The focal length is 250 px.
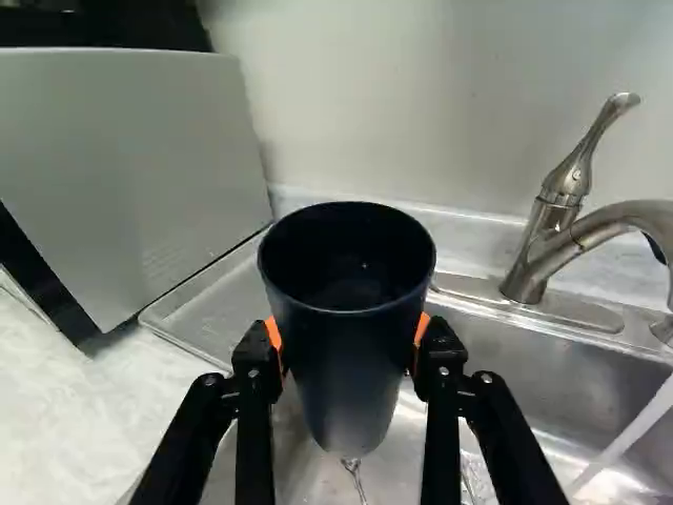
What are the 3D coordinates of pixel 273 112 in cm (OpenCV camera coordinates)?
(-14.2, -29.6, 49.4)

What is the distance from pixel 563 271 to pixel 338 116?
1.522ft

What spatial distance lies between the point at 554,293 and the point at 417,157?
313 mm

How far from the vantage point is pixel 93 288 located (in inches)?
11.31

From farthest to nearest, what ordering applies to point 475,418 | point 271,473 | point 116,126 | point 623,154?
point 623,154 > point 116,126 > point 475,418 > point 271,473

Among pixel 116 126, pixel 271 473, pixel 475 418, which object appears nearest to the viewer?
pixel 271 473

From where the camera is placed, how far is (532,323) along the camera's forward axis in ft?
1.130

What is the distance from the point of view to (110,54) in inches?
10.02

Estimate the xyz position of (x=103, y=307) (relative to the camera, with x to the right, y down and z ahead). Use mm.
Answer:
(-296, 56, 302)

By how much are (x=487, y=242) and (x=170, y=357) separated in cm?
50.2

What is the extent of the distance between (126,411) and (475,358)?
459mm

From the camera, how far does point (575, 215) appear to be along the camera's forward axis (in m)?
0.282

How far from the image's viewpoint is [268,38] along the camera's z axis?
1.402 feet

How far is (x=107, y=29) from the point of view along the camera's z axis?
0.266 m

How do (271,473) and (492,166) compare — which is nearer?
(271,473)

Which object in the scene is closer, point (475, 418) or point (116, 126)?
point (475, 418)

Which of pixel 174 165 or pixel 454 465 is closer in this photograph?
pixel 454 465

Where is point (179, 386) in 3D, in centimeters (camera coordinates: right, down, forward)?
(-18.8, 14.1, 28.1)

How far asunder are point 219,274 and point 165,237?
0.113 metres

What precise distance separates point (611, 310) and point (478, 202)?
244mm

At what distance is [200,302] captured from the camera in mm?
393

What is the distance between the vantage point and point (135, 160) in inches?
11.77

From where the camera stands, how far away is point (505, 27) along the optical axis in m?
0.310
